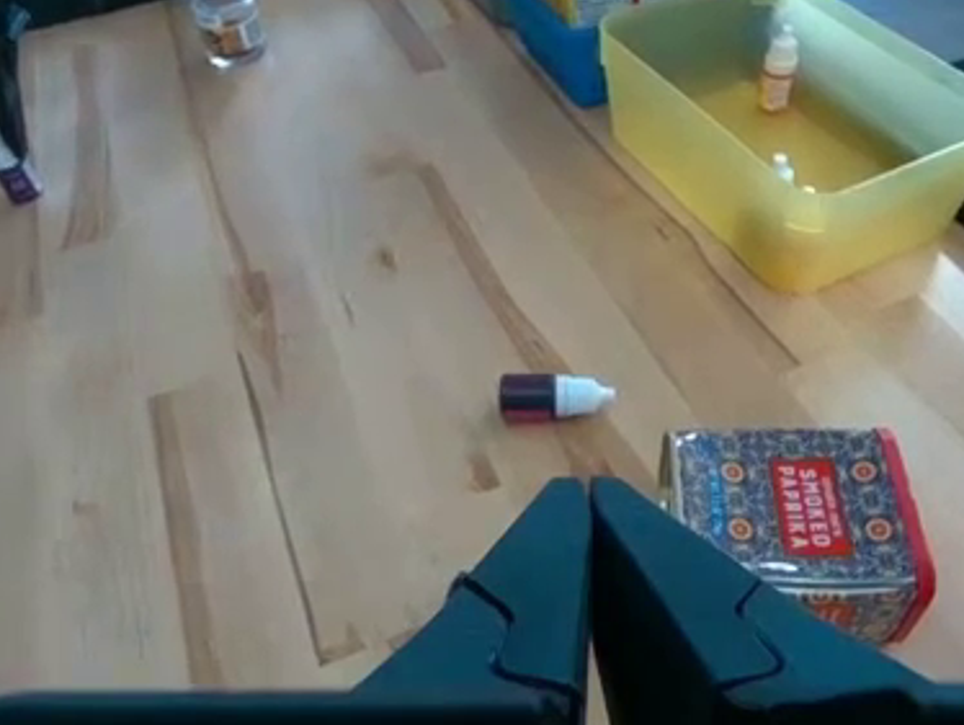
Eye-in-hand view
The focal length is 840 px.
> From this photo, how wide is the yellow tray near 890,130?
20.5 cm
